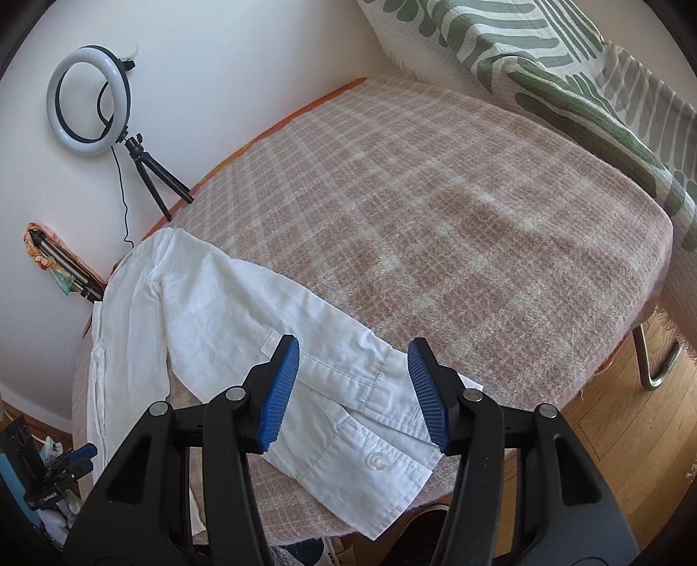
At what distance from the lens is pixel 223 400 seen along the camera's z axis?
0.227 feet

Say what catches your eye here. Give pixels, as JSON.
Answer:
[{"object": "ring light", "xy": [89, 99]}]

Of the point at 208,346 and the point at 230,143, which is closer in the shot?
the point at 208,346

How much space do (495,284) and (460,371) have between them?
5.8cm

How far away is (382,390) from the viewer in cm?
14.5

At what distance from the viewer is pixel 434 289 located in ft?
0.541

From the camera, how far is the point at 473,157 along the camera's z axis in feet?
0.687

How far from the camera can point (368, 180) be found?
247 millimetres

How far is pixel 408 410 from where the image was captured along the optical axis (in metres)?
0.133

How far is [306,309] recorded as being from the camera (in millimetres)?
194

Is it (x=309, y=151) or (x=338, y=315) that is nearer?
(x=338, y=315)

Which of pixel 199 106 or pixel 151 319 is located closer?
pixel 151 319

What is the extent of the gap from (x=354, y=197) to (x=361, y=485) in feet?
0.741

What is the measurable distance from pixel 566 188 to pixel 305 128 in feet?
1.259

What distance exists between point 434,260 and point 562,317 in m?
0.095

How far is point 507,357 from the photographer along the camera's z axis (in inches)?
5.00

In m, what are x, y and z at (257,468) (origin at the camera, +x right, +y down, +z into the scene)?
(-0.064, 0.134, 0.143)

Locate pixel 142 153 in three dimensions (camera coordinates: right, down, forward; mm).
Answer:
(-396, -232, 360)
